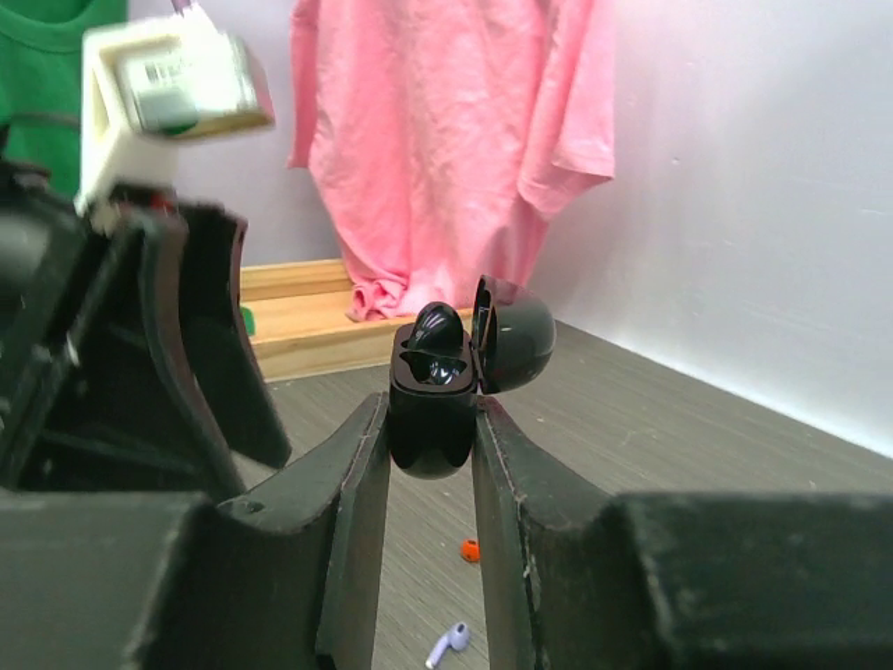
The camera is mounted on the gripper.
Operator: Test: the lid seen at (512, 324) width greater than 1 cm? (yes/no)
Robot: yes
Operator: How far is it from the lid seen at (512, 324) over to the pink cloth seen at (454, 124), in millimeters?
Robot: 547 mm
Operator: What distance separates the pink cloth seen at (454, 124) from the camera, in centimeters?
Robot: 61.4 cm
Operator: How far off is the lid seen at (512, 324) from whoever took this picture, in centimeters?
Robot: 12.2 cm
